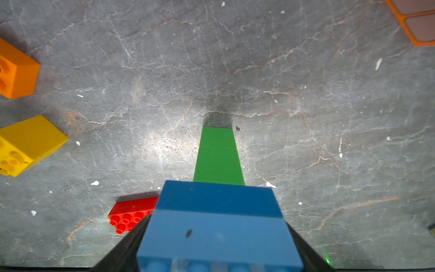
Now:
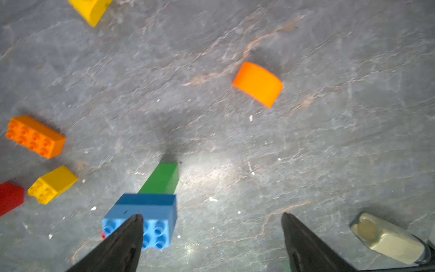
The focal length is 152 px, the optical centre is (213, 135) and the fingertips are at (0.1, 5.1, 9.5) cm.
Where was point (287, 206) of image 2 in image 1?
[366, 201]
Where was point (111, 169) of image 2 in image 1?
[123, 128]
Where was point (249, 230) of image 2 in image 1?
[304, 223]
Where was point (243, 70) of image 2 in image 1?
out of view
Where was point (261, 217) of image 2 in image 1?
[326, 210]
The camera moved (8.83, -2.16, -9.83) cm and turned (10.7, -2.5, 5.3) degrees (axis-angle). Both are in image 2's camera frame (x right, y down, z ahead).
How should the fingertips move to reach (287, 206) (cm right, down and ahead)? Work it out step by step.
Same point in image 1: (366, 201)
Lens distortion: small
Corrected for the turn = (366, 201) rotated by (-10.7, 2.5, -5.3) degrees = (405, 225)
Shift in x = 405 - 287 = 118 px
Pixels from centre = 405 - 213 = 192 px
Depth = (focal length * move right - pixels from centre * move ahead) / shift = (152 * 8.83 - 192 * (-9.83)) / 118 = (1342.16 - (-1887.36)) / 118 = 3229.52 / 118 = 27.4 cm
Right of the camera ~ 13.5 cm
Down from the camera ~ 11.9 cm
Offset = (right, down, depth) - fingertips = (13.5, 11.9, 27.4) - (0.1, 5.1, 9.5) = (13.4, 6.8, 17.9) cm
Between the fingers? no
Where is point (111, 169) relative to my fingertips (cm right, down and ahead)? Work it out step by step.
Same point in image 1: (123, 128)
Lens distortion: small
Corrected for the turn = (123, 128) rotated by (-10.7, 2.5, -5.3) degrees = (132, 164)
Shift in x = 132 - 111 = 21 px
Pixels from centre = 132 - 213 = -81 px
Depth = (focal length * move right - pixels from centre * move ahead) / shift = (152 * 8.83 - (-81) * (-9.83)) / 21 = (1342.16 - 796.23) / 21 = 545.93 / 21 = 26.0 cm
Right of the camera ~ -17.5 cm
Down from the camera ~ 5.3 cm
Offset = (right, down, depth) - fingertips = (-17.5, 5.3, 26.0) - (0.1, 5.1, 9.5) = (-17.6, 0.2, 16.5) cm
Between the fingers? no
